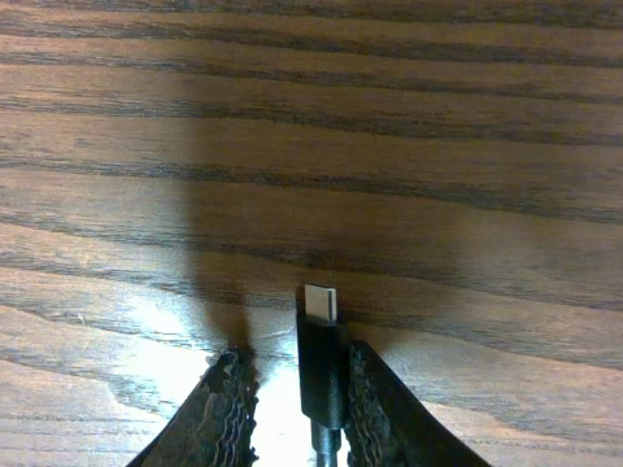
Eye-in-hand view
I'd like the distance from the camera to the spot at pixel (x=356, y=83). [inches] 3.1 inches.
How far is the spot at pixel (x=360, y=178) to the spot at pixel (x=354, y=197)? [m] 0.004 metres.
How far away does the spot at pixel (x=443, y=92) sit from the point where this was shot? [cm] 8.1 centimetres.
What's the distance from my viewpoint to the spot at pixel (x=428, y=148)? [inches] 3.3 inches.
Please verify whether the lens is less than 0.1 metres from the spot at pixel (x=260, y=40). Yep.
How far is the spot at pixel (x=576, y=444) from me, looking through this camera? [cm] 10.5 centimetres.
